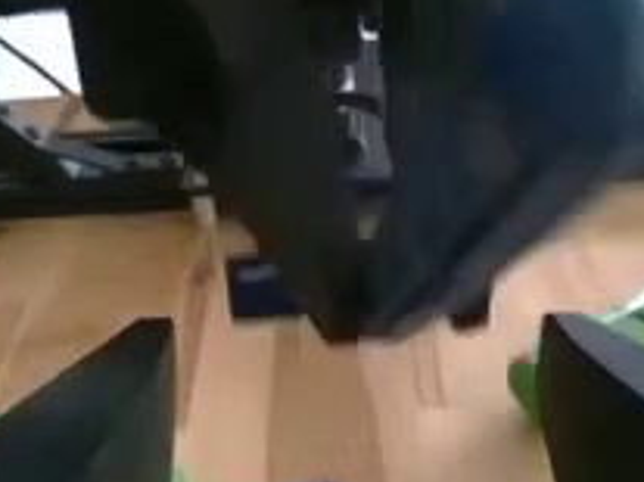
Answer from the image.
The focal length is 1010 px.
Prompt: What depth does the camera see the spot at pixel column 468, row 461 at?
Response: 36.5 centimeters

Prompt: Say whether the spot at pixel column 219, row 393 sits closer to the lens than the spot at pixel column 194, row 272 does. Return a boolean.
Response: True

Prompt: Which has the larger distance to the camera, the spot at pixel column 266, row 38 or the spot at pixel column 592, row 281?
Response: The spot at pixel column 592, row 281

